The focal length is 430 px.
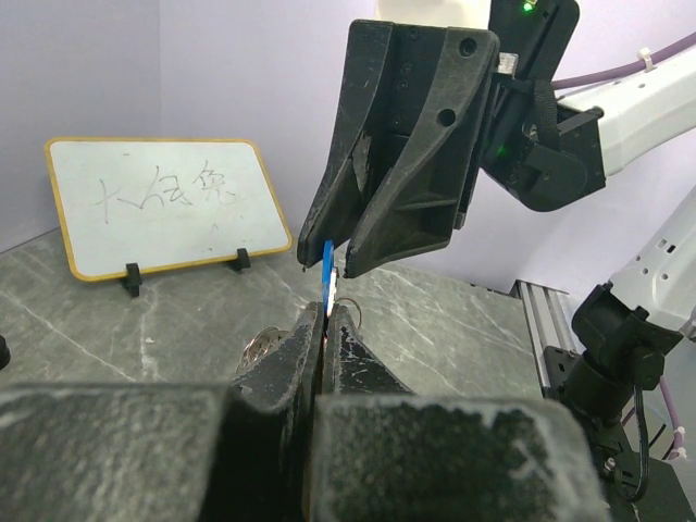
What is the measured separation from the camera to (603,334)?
434mm

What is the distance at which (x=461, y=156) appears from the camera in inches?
7.86

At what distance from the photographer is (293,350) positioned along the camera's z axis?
0.328 ft

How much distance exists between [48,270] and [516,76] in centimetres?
57.8

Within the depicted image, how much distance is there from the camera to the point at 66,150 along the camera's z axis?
55.4 centimetres

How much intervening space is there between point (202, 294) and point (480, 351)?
37.6cm

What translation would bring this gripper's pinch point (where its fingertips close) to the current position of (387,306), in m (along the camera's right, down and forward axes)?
(0.058, 0.043, 0.470)

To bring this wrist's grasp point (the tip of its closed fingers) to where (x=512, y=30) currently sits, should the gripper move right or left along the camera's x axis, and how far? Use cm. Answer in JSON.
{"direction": "right", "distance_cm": 9.8}

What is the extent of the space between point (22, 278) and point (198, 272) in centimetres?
20.8

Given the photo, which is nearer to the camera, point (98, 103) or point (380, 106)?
point (380, 106)

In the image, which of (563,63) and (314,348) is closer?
(314,348)

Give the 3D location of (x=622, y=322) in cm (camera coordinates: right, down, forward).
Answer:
(27.5, 5.8, 42.1)

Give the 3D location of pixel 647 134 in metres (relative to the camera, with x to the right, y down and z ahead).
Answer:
(0.218, -0.094, 0.305)

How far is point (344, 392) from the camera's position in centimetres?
7.5

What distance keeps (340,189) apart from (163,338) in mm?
378

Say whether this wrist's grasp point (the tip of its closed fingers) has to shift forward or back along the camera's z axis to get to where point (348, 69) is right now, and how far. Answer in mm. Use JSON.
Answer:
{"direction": "forward", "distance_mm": 51}

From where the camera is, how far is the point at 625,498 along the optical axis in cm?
39.9

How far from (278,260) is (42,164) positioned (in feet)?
1.19

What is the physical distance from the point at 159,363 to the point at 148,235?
19.4 centimetres

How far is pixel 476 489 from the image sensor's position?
0.03 metres

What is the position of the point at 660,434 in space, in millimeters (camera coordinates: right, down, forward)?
(366, 199, 491)

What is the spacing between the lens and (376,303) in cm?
62.0

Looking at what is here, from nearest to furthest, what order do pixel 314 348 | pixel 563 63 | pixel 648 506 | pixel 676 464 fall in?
1. pixel 314 348
2. pixel 648 506
3. pixel 676 464
4. pixel 563 63

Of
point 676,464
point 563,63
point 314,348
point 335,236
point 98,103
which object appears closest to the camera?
point 314,348

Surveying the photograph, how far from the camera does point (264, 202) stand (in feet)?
2.22

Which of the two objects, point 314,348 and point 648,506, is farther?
point 648,506

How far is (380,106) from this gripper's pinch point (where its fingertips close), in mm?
106
